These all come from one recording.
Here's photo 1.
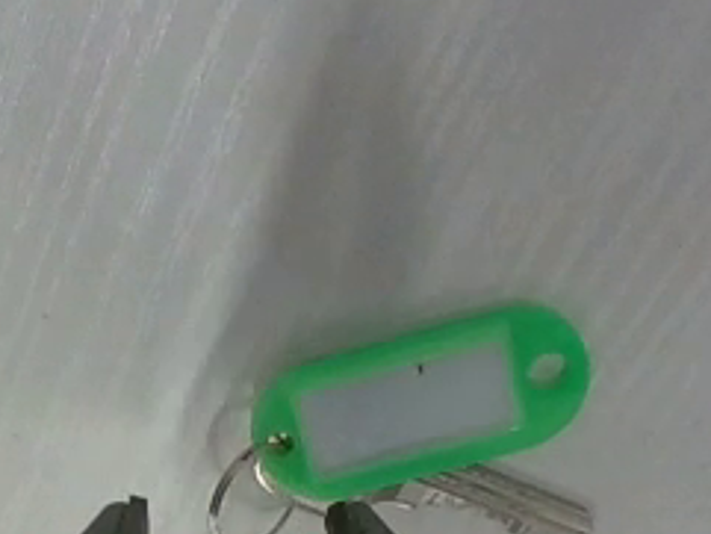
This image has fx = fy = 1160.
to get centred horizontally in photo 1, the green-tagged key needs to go left.
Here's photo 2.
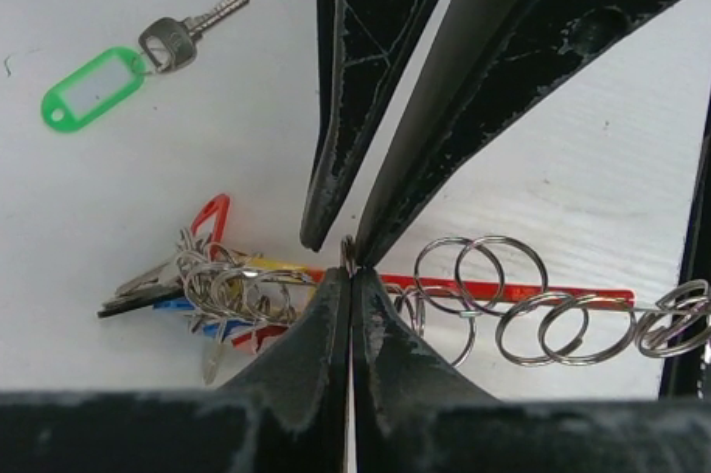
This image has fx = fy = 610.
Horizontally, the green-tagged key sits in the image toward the left.
